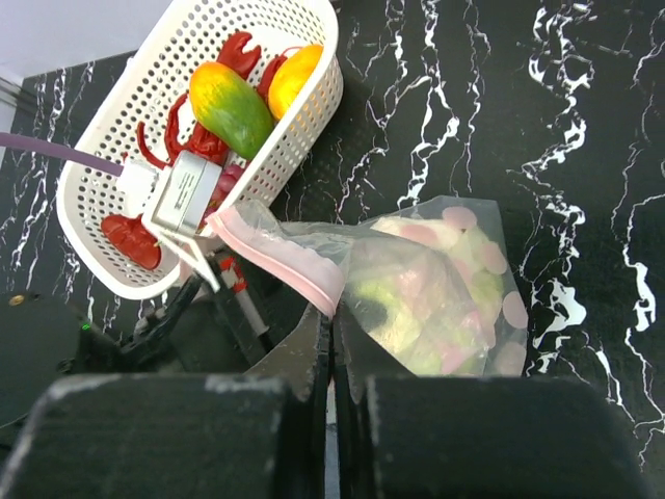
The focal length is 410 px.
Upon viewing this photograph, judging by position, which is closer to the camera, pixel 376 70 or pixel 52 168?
pixel 376 70

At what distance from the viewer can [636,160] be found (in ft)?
1.08

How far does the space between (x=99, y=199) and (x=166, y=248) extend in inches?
5.11

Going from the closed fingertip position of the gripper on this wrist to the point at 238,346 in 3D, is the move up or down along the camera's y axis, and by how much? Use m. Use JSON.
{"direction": "down", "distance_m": 0.032}

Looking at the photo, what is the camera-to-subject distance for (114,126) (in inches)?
19.01

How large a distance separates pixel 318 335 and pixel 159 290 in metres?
0.32

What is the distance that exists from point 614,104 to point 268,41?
1.257 feet

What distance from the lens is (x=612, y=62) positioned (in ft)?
1.16

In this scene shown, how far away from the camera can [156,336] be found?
0.735ft

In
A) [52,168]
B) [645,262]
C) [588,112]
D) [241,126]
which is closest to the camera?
[645,262]

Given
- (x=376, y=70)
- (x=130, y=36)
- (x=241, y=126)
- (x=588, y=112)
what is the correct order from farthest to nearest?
1. (x=130, y=36)
2. (x=376, y=70)
3. (x=241, y=126)
4. (x=588, y=112)

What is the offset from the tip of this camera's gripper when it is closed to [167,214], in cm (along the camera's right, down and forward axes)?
(-8.8, -4.0, 6.7)

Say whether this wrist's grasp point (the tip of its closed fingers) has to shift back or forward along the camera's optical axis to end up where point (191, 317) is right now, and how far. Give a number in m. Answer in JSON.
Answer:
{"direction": "forward", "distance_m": 0.082}

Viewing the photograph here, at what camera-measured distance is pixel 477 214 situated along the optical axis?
0.36 metres

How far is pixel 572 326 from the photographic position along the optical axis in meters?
0.32

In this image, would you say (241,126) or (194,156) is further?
(241,126)

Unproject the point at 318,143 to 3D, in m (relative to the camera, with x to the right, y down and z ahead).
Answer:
(-0.020, -0.122, 0.451)

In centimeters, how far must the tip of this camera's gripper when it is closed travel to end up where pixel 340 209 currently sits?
28.3

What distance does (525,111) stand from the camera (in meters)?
0.37

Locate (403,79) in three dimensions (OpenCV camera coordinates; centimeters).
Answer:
(7.1, -18.4, 42.8)

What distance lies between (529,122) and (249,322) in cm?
31.0

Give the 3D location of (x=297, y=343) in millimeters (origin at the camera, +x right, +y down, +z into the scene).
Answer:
(-10, 22, 100)

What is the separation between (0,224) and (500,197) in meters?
0.75

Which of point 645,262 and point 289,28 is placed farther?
point 289,28

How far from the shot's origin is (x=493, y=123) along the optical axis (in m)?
0.38

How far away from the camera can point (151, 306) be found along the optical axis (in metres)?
0.49

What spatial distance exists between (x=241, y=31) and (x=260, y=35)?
0.177ft
